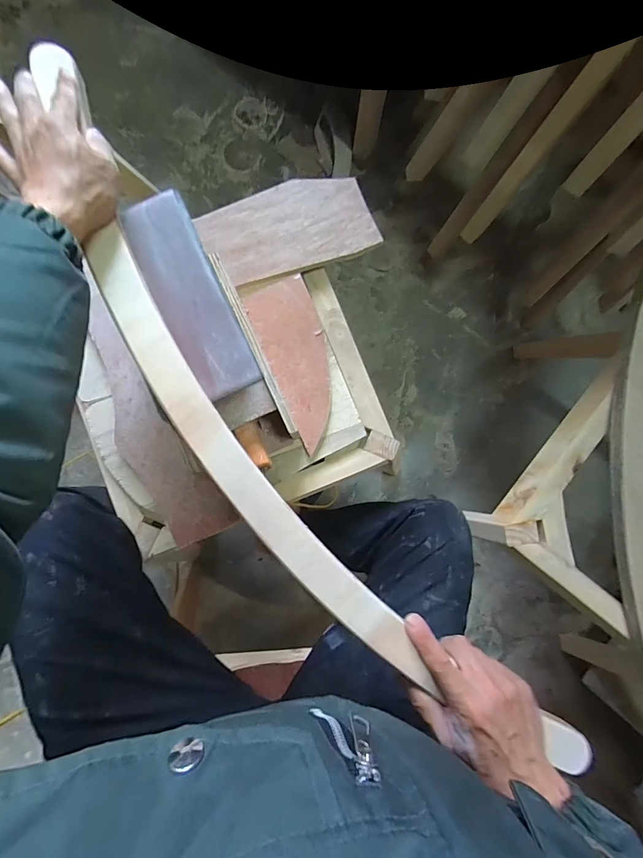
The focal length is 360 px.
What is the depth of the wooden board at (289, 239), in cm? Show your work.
Edges: (205, 251), (364, 199)
Actual size ≈ 26.2 cm
Size in the image = √((364 − 205)² + (251 − 199)²) = 167 px
Depth = focal length × actual size ÷ size in the image = 360 × 26.2 ÷ 167 = 56.5 cm
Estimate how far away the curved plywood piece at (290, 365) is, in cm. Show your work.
Edges: (252, 287), (319, 445)
Actual size ≈ 26.0 cm
Size in the image = √((319 − 252)² + (445 − 287)²) = 172 px
Depth = focal length × actual size ÷ size in the image = 360 × 26.0 ÷ 172 = 54.4 cm
